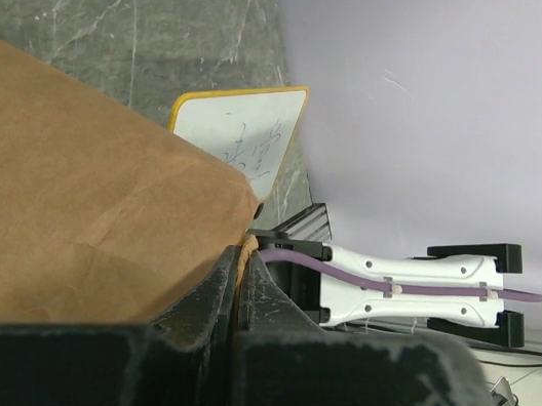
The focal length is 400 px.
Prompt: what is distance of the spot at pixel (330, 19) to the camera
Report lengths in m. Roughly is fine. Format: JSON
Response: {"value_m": 0.84}

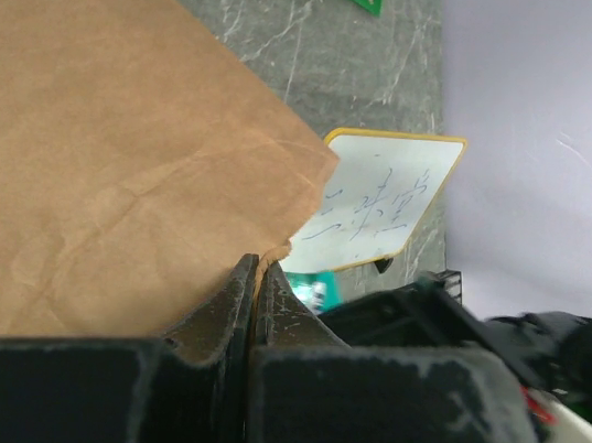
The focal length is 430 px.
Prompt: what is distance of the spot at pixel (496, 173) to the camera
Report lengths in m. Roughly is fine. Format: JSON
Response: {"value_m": 0.84}

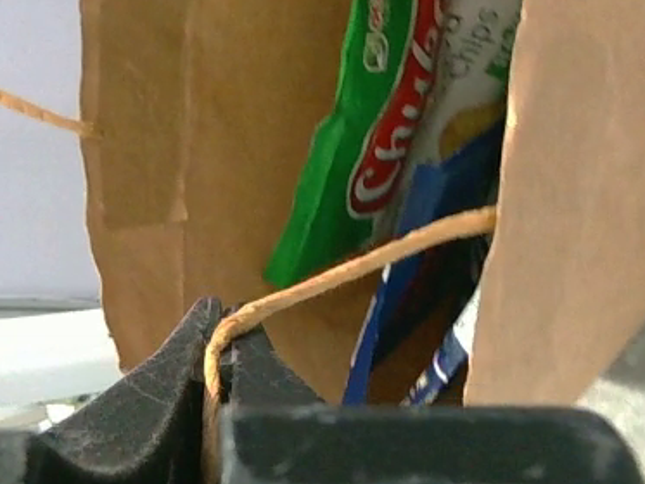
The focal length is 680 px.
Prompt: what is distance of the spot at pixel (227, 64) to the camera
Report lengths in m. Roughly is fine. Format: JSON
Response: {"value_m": 0.26}

